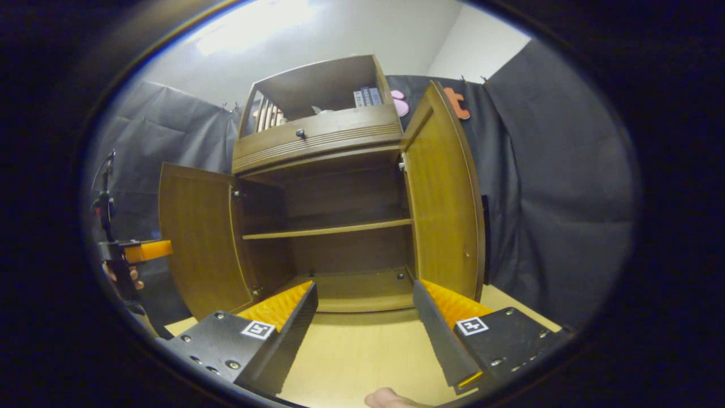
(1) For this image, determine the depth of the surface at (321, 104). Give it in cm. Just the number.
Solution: 79.2
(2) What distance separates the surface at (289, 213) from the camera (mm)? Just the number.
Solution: 777
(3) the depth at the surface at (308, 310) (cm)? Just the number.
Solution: 11.2
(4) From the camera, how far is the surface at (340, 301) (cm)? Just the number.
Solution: 51.4
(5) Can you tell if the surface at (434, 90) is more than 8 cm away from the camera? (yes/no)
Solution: Yes
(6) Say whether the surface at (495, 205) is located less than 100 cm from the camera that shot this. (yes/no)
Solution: Yes
